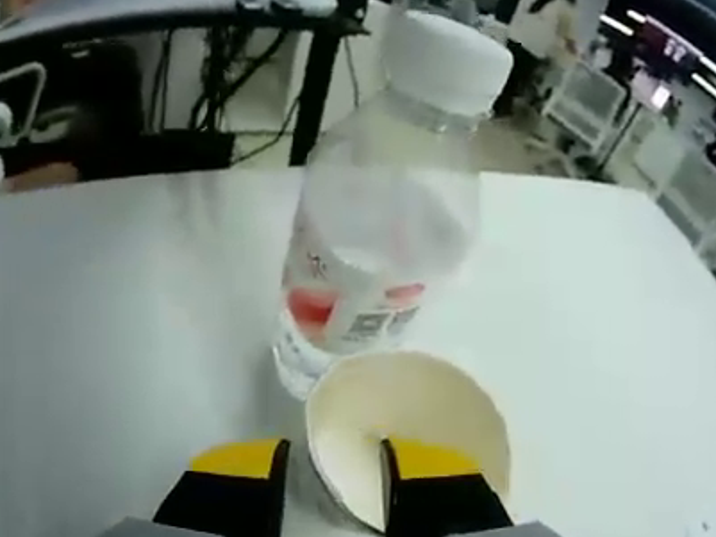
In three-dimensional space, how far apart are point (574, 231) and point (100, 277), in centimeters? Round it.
49 centimeters
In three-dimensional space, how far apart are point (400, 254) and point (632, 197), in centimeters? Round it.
79 centimeters
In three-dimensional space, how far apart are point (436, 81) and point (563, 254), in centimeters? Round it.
35 centimeters
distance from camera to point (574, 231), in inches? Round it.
17 inches
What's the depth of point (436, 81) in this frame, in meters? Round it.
0.08 meters
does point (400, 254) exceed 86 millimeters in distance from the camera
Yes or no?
yes
